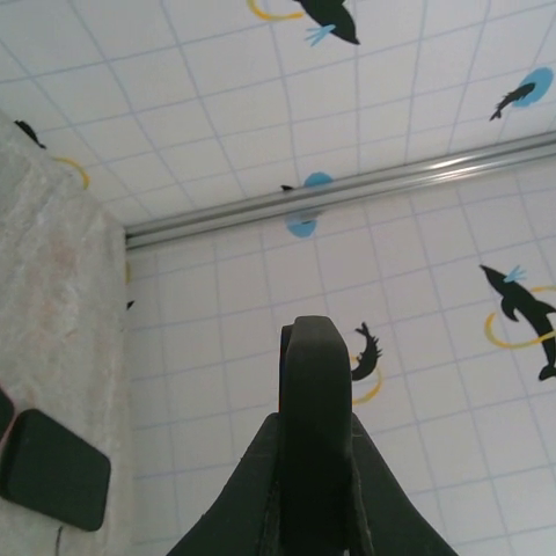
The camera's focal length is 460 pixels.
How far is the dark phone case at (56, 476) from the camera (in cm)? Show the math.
Actual size ≈ 7.2 cm
Opposite edges: (43, 512), (73, 433)
Apparent size = sqrt((73 - 43)^2 + (512 - 433)^2) = 85 px
Depth = focal length * actual size / apparent size = 460 * 7.2 / 85 = 39.0 cm
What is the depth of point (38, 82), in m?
0.459
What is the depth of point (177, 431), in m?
0.641
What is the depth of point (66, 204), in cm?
53.6
